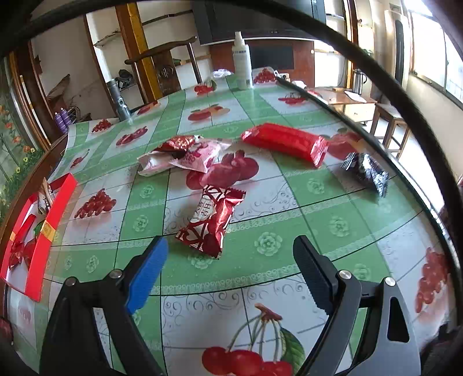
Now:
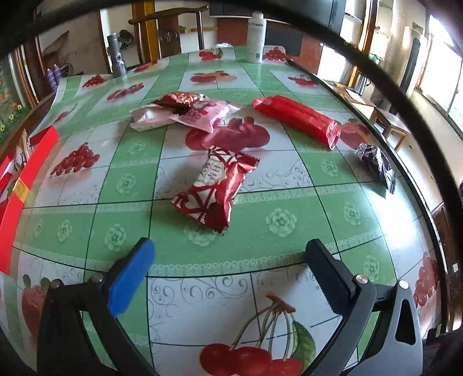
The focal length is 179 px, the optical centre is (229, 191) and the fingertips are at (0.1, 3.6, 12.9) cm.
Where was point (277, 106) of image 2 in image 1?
[263, 135]
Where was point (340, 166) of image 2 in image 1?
[327, 182]
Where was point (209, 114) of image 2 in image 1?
[202, 155]
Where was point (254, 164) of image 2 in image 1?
[242, 196]
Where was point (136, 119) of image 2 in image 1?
[143, 166]
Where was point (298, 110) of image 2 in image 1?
[284, 135]
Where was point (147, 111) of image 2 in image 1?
[150, 159]
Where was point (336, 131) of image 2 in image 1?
[322, 147]
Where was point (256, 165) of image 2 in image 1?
[243, 197]
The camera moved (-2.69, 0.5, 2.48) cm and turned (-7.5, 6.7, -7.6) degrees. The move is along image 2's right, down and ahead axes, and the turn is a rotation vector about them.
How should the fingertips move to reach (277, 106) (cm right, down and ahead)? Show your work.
In image 1: (263, 135)
Lens distortion: too large to triangulate
Depth by eye ≈ 19.2 cm
Right of the camera ≈ 5.8 cm
Down from the camera ≈ -10.2 cm
Offset = (right, down, depth) − fingertips = (5.8, -10.2, 19.2) − (0.1, 3.6, 12.9) = (5.7, -13.8, 6.3) cm
Between the fingers? no
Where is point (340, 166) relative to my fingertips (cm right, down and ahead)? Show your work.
In image 1: (327, 182)
Lens distortion: too large to triangulate
Depth by eye ≈ 15.7 cm
Right of the camera ≈ 11.4 cm
Down from the camera ≈ -2.5 cm
Offset = (right, down, depth) − fingertips = (11.4, -2.5, 15.7) − (0.1, 3.6, 12.9) = (11.3, -6.1, 2.8) cm
Between the fingers? no
